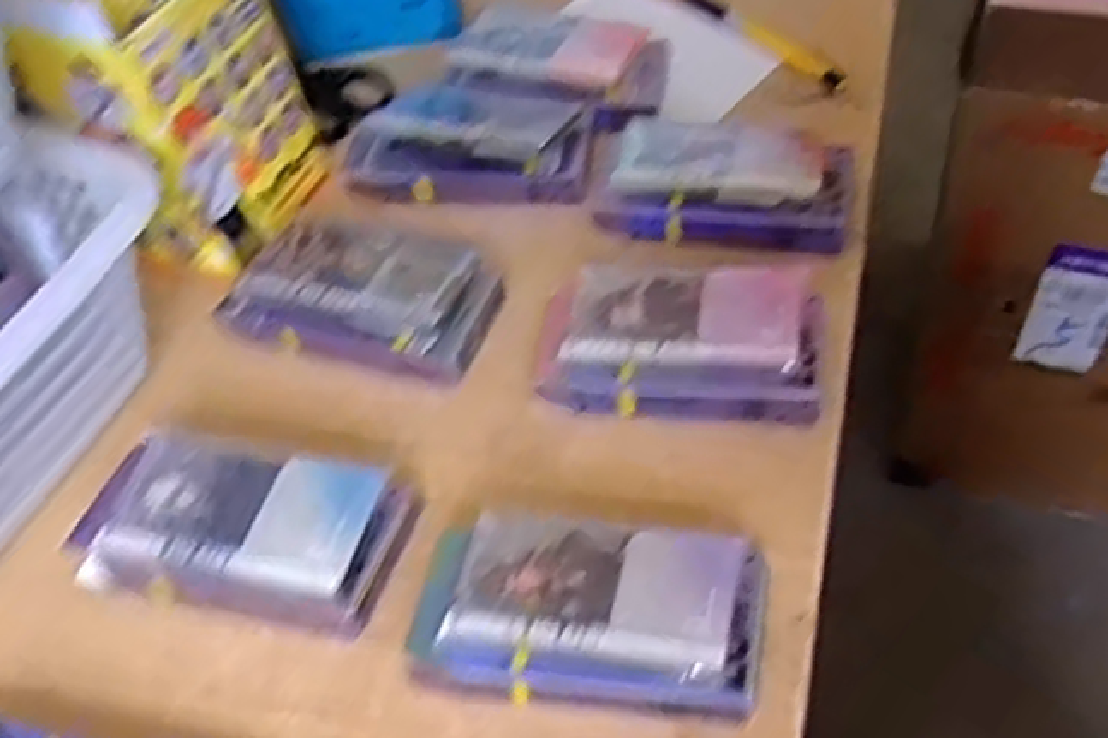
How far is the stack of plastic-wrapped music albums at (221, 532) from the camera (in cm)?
44.5
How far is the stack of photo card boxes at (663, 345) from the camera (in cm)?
49.6
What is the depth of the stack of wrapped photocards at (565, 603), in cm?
41.2
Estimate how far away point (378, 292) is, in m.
0.507
